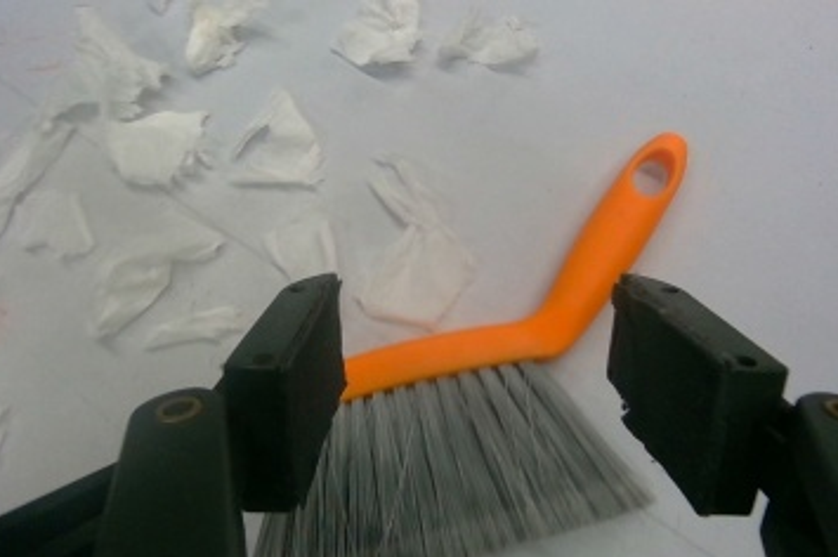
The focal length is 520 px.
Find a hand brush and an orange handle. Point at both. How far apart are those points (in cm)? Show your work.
Hand brush: at (468, 466), depth ≈ 18.0 cm
Orange handle: at (537, 336), depth ≈ 19.0 cm
Offset across the image ≈ 5.2 cm
Depth offset = 19.0 - 18.0 = 1.0 cm
Straight-line distance = sqrt(offset across the image^2 + depth offset^2) = sqrt(5.2^2 + 1.0^2) = 5.3 cm
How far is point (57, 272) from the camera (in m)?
0.234
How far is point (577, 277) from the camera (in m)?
0.199
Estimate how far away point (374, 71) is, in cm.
25.5
